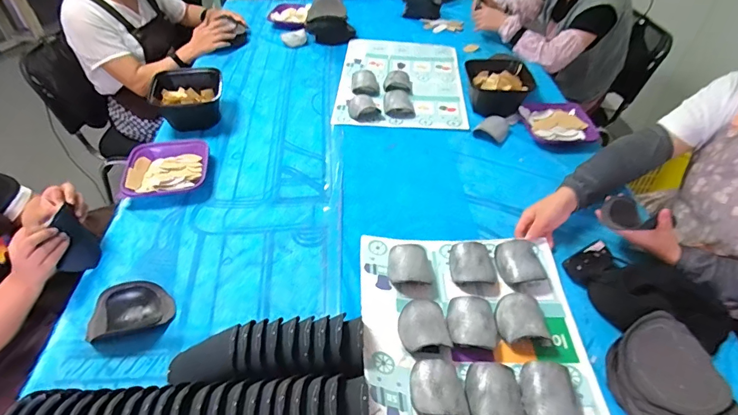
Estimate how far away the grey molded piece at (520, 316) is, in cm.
73.3
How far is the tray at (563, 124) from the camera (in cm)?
116.4
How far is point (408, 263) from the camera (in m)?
0.789
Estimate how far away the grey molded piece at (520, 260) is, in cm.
82.2
